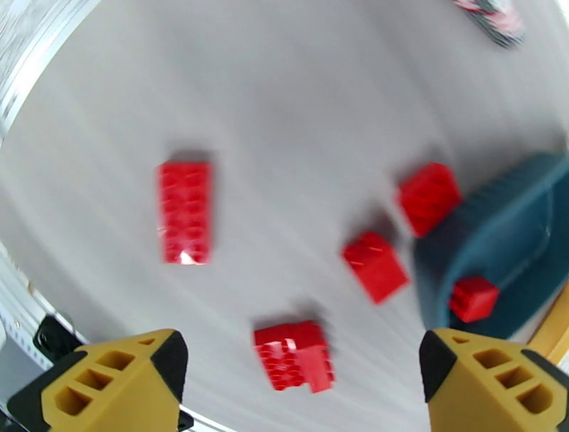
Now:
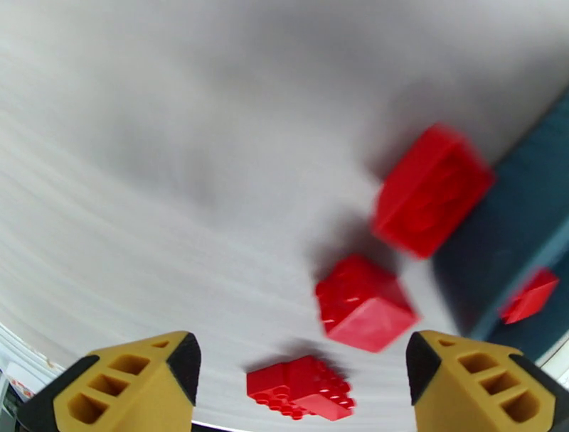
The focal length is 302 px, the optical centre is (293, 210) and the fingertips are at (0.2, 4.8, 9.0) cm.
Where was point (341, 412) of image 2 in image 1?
[323, 386]
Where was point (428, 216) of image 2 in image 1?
[423, 209]
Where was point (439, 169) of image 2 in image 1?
[432, 183]
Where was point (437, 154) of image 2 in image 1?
[432, 176]
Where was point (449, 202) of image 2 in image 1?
[435, 205]
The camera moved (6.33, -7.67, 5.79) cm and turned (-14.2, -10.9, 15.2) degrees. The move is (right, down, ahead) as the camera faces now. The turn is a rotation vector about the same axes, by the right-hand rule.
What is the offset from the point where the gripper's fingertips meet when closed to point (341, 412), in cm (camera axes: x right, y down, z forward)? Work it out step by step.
Match in image 1: (323, 386)
Lens distortion: too large to triangulate
Depth ≈ 17.7 cm
Right of the camera ≈ 3.5 cm
Down from the camera ≈ 14.8 cm
From the fingertips = (right, down, depth) - fingertips = (3.5, 14.8, 17.7) - (0.2, 4.8, 9.0) = (3.3, 10.0, 8.7) cm
Between the fingers? no
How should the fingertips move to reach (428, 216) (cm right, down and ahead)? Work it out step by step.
Match in image 1: (423, 209)
Lens distortion: small
Without the rotation = (423, 209) rotated by (14.2, 10.9, -15.2) degrees = (490, 80)
Shift in y = 80 - 216 = -136 px
Pixels from centre = 80 - 210 = -130 px
Depth = (focal length * move down - pixels from centre * move ahead) / shift = (302 * (-7.67) - (-130) * 5.79) / (-136) = (-2316.34 - (-752.7)) / (-136) = -1563.64 / (-136) = 11.5 cm
Right of the camera ≈ 5.6 cm
Down from the camera ≈ 0.3 cm
From the fingertips = (right, down, depth) - fingertips = (5.6, 0.3, 11.5) - (0.2, 4.8, 9.0) = (5.4, -4.5, 2.5) cm
Between the fingers? no
